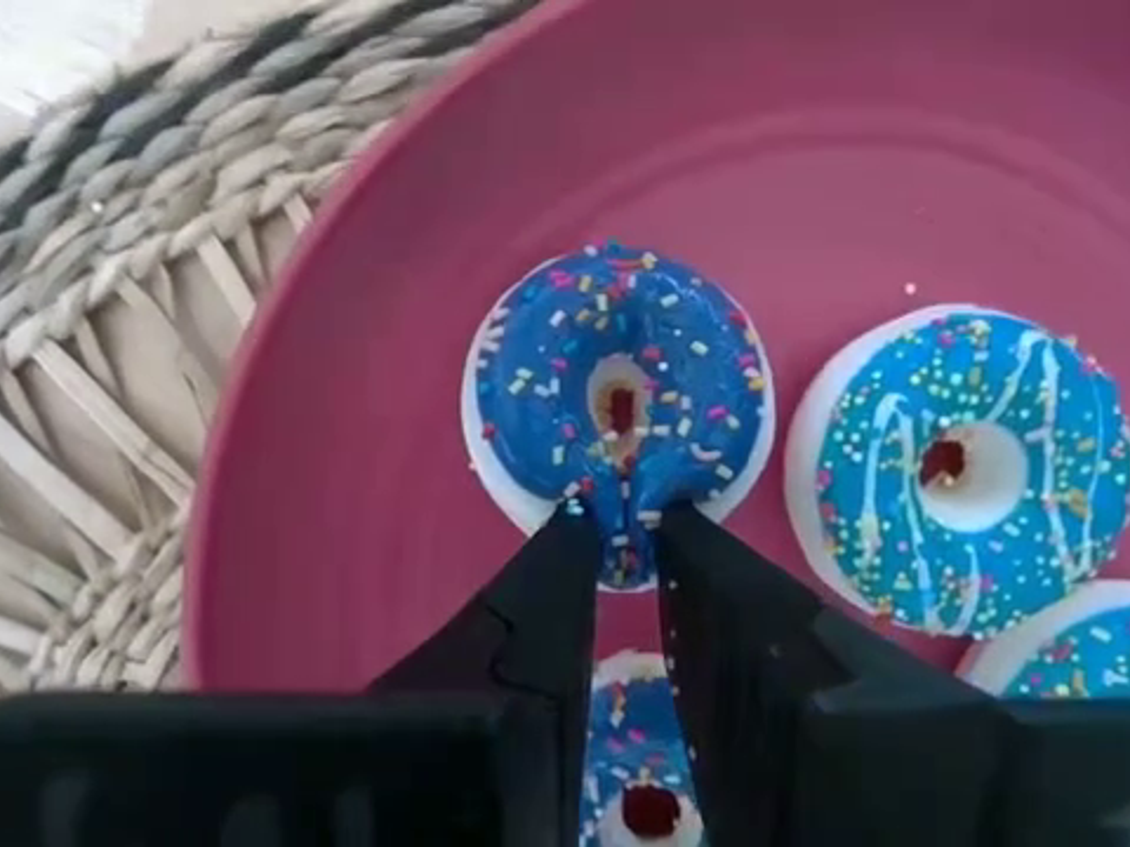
If a marble started at the round red plate at pixel column 1034, row 156 and rolled straight toward the left edge of the photo, would it cross the photo's centre line?
yes
Looking at this photo directly, which side of the picture is the round red plate at pixel column 1034, row 156 on, left or right?
right
